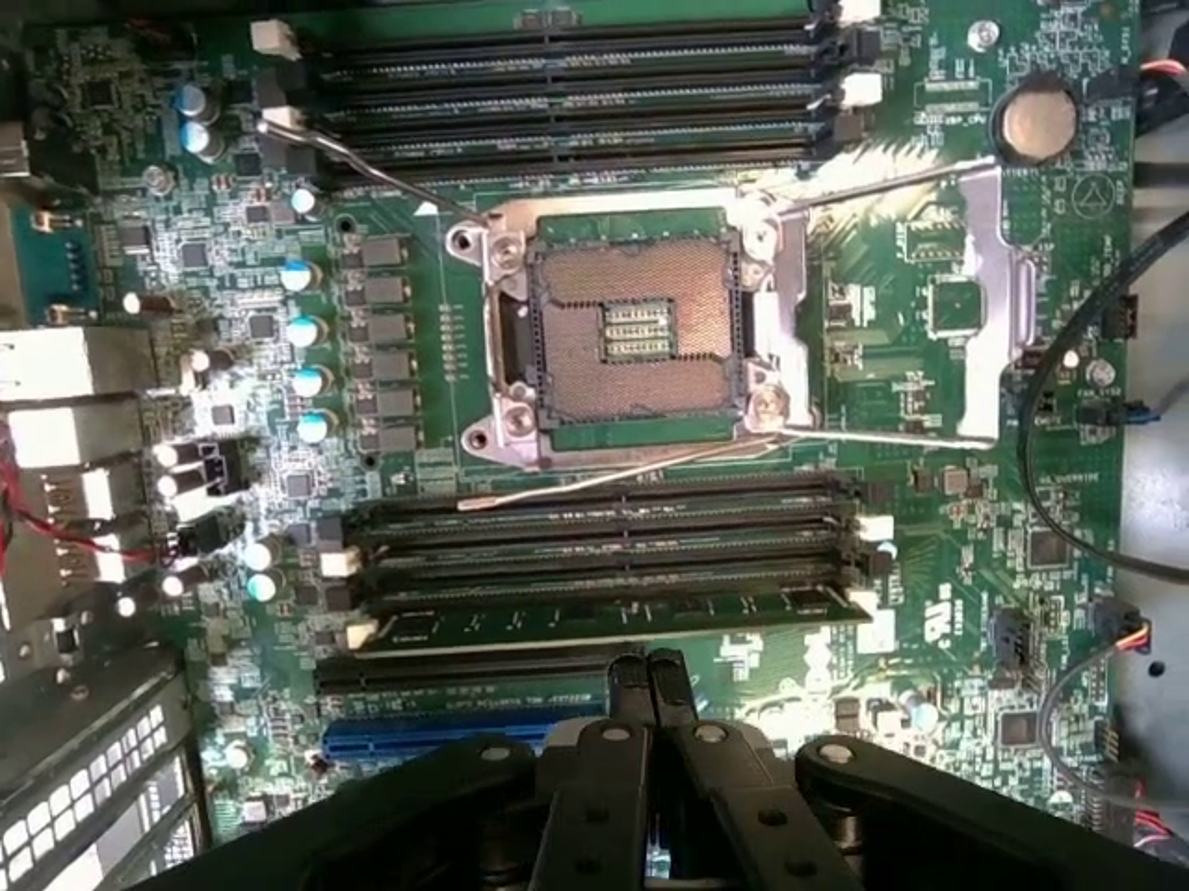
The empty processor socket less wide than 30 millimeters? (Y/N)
N.

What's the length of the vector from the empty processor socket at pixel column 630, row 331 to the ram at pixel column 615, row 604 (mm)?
78 millimeters.

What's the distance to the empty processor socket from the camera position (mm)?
206 millimeters.

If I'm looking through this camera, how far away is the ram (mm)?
211 millimeters.

